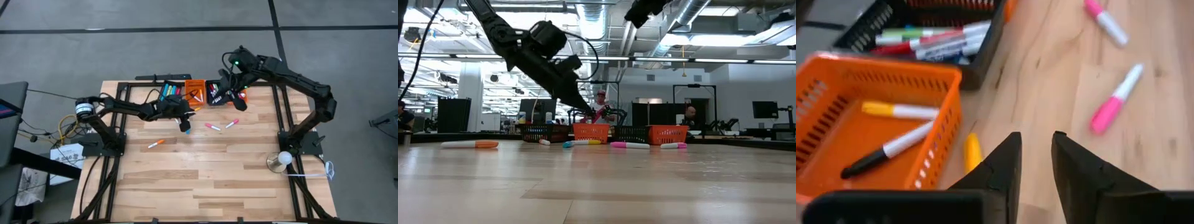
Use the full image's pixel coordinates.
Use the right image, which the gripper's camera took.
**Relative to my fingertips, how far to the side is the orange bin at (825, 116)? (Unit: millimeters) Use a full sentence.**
To line the gripper up with the orange bin at (825, 116), it needs to move 194 mm to the left.

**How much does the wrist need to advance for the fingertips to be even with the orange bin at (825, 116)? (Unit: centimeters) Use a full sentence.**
The forward distance from the fingertips along the gripper's axis to the orange bin at (825, 116) is 11 cm.

